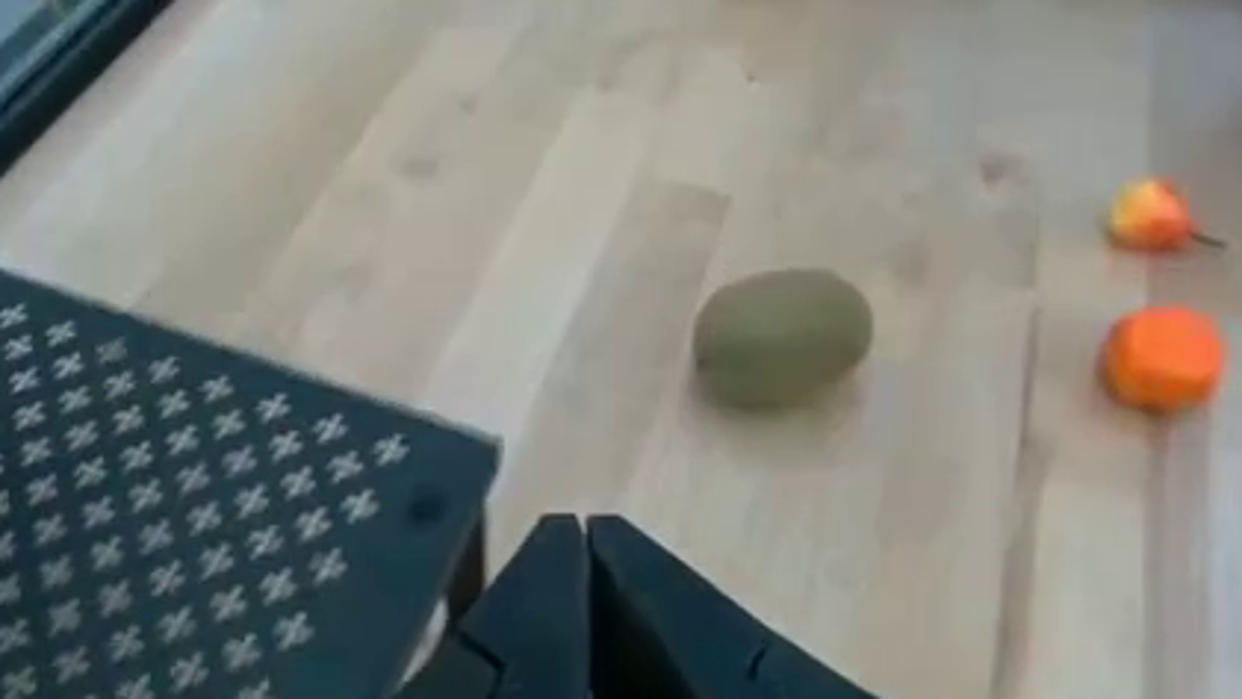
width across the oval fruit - 0.069 m.
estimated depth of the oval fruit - 0.364 m.
